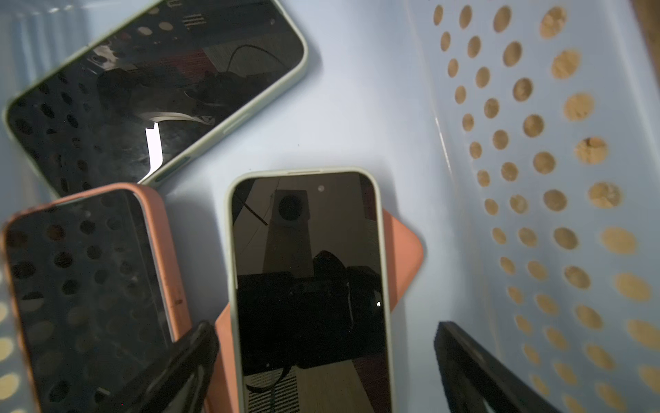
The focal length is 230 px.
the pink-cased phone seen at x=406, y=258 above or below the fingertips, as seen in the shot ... above
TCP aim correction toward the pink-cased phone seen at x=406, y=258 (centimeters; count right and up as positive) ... [4, 0]
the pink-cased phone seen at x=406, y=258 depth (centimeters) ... 13
